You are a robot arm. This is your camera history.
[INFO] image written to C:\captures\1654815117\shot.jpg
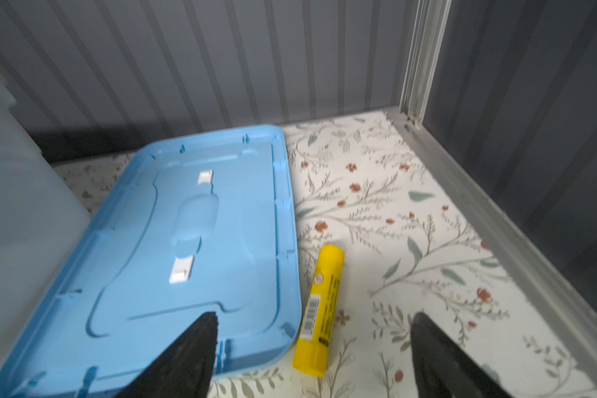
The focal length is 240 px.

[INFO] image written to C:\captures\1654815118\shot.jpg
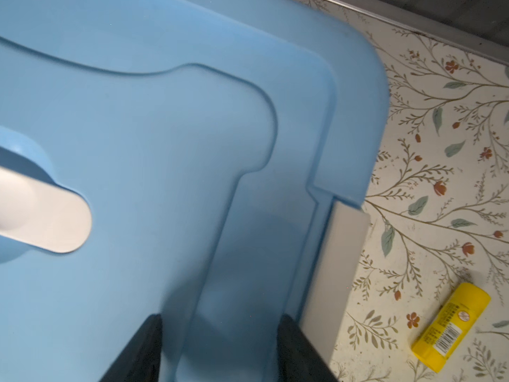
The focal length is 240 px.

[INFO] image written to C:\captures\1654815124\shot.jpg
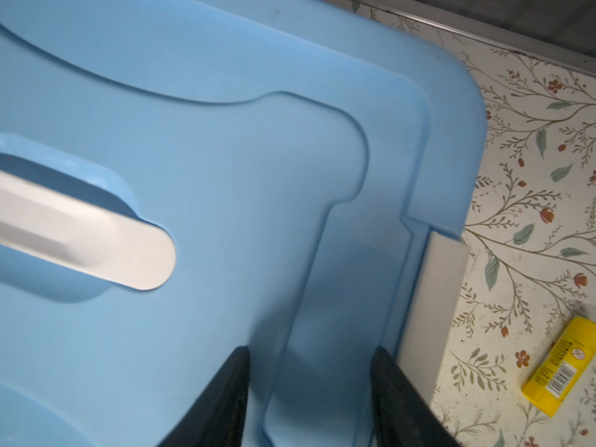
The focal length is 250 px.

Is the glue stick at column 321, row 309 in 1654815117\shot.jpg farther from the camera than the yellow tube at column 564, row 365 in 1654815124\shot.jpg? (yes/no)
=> no
